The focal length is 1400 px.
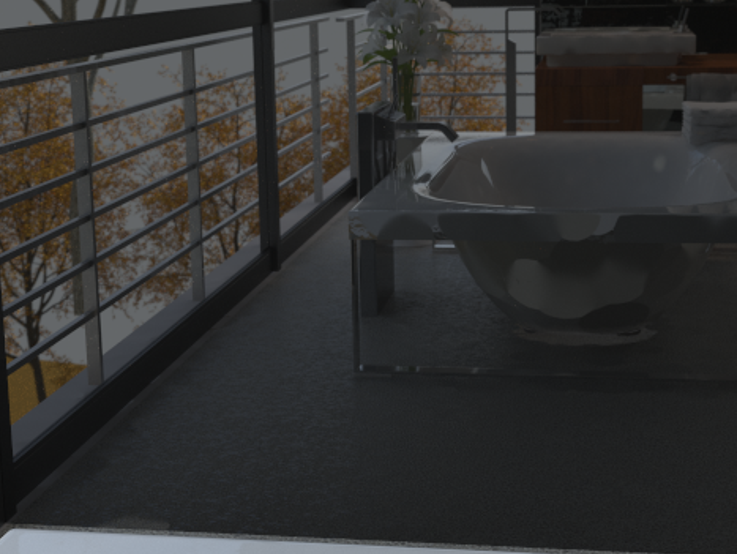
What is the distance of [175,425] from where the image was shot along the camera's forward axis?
3031 mm

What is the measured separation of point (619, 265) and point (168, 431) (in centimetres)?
103

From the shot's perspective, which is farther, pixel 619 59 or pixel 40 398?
pixel 40 398

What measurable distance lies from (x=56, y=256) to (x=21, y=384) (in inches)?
11.9

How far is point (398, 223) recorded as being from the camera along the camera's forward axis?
2849mm

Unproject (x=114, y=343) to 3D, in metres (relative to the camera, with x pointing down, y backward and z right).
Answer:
(0.14, -3.01, -0.54)

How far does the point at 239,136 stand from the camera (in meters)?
2.87

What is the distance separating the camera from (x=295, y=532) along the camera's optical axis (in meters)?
3.04

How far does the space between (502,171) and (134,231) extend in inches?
30.9

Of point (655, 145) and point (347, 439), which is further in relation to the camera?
point (347, 439)

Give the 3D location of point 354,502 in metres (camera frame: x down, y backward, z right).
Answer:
(0.48, -3.00, -0.03)

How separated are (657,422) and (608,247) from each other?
1.23 ft

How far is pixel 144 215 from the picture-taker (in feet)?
9.65

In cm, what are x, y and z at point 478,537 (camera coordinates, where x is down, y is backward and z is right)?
(55, -297, 23)

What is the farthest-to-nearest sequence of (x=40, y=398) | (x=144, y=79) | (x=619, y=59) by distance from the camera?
(x=40, y=398) → (x=144, y=79) → (x=619, y=59)

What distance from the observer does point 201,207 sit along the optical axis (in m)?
2.91

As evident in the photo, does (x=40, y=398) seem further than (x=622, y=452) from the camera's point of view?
Yes

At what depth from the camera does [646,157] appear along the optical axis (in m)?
2.74

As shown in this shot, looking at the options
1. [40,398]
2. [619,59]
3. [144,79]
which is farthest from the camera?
[40,398]

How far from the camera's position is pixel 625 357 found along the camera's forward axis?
2.83 meters

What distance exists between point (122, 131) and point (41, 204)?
24cm

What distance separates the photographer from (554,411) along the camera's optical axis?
288 centimetres

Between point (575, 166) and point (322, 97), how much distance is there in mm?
526
